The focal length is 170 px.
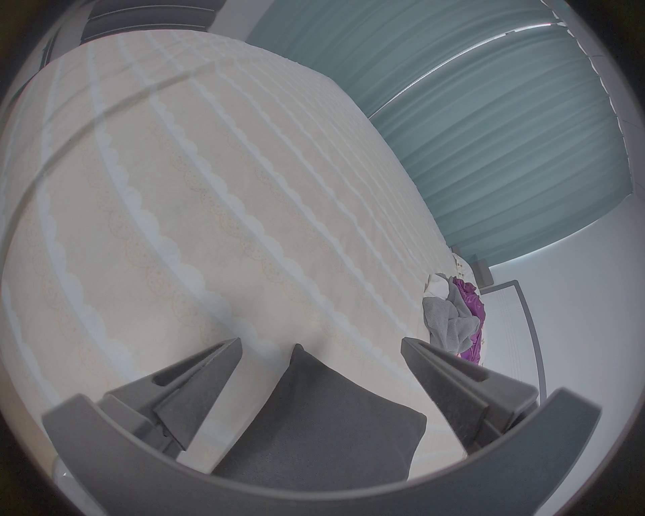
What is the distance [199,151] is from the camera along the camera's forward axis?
14.3cm

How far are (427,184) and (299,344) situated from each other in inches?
59.31

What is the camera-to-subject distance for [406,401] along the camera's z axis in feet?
0.74

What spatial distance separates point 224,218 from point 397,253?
342 millimetres

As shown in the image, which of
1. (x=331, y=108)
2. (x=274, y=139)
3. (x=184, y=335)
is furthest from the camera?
(x=331, y=108)

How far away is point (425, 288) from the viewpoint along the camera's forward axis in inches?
16.71

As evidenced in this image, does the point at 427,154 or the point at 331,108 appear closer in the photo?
the point at 331,108

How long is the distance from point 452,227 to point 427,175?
51.3 cm

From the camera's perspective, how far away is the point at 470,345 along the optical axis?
332mm

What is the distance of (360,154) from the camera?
449 mm

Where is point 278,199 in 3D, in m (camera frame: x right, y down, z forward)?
(-0.051, -0.070, 0.195)

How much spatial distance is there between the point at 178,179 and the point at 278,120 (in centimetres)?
21.8

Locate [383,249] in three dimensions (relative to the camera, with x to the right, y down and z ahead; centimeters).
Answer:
(11.7, -1.8, 32.4)

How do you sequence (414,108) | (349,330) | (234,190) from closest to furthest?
(234,190) < (349,330) < (414,108)

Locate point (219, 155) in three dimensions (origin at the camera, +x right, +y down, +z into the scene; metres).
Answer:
(-0.114, -0.114, 0.158)

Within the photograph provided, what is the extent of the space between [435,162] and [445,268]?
0.89 metres

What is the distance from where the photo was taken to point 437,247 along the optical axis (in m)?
0.74

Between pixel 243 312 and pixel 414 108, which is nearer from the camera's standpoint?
pixel 243 312

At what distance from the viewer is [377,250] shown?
309mm

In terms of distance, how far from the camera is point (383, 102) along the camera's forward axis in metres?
0.97

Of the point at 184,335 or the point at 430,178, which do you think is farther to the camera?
the point at 430,178

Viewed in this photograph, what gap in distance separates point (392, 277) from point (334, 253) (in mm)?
153

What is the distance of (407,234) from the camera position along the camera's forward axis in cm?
46.8
